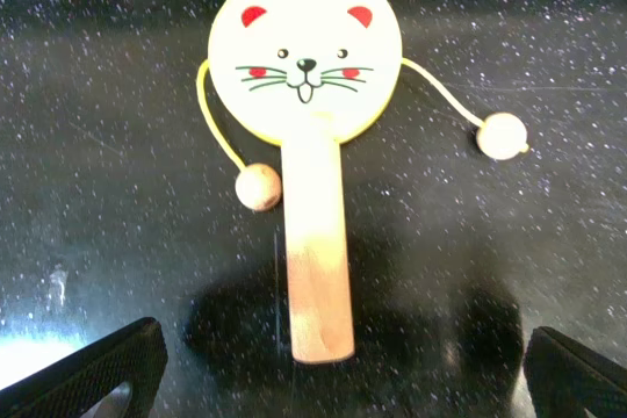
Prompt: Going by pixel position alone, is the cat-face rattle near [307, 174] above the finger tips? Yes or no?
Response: yes

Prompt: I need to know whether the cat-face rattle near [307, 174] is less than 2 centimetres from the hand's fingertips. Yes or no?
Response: no

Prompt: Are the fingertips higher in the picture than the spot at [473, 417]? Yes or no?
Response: yes

